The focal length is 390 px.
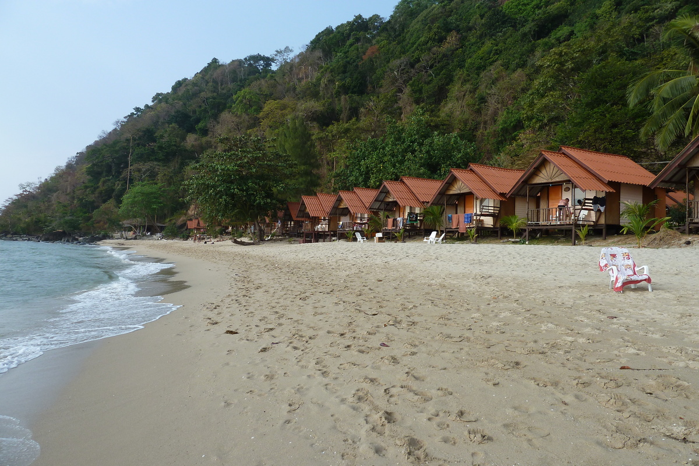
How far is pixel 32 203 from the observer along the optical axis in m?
78.0

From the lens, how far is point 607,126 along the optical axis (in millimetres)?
21250

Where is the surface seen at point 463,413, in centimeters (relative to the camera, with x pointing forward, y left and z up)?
(283, -82, -130)

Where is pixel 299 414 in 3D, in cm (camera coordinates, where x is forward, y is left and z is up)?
(299, 38, -138)

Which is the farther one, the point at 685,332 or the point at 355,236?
the point at 355,236

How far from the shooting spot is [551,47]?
116 feet

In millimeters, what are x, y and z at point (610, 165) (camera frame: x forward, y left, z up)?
(17250, -11464, 2978)

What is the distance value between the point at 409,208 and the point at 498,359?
72.5ft

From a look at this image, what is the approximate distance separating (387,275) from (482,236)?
12.4 metres

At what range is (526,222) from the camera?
17547 mm

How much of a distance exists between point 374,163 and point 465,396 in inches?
1281

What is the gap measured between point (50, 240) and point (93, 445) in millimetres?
79405

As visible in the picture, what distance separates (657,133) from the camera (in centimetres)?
1847

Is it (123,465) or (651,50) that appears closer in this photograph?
(123,465)

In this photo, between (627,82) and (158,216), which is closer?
(627,82)

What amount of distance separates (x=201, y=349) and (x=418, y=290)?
424 cm

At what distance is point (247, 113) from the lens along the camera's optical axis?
6538 cm

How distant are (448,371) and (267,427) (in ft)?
5.50

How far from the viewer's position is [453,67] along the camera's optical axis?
46469mm

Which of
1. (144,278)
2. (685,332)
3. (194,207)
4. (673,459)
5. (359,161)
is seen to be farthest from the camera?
(194,207)

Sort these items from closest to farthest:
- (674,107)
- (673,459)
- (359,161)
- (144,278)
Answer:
(673,459)
(144,278)
(674,107)
(359,161)

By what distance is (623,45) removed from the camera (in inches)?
1111

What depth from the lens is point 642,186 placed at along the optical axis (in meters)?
17.1
